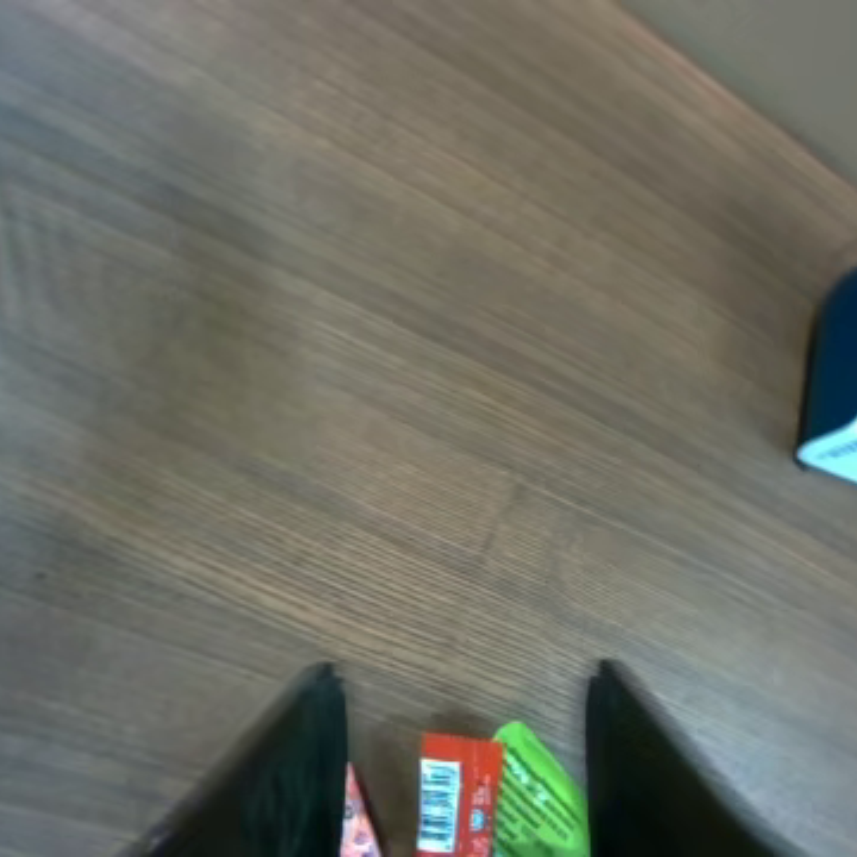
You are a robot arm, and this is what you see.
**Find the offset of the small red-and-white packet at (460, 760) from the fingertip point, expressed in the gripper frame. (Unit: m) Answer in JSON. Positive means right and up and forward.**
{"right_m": -0.003, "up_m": -0.185, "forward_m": 0.151}

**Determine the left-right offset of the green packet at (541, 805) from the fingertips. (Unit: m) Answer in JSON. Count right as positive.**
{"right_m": 0.031}

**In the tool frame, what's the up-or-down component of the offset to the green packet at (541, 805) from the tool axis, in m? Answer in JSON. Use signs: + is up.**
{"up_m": -0.213}

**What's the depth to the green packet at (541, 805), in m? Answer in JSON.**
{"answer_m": 0.325}

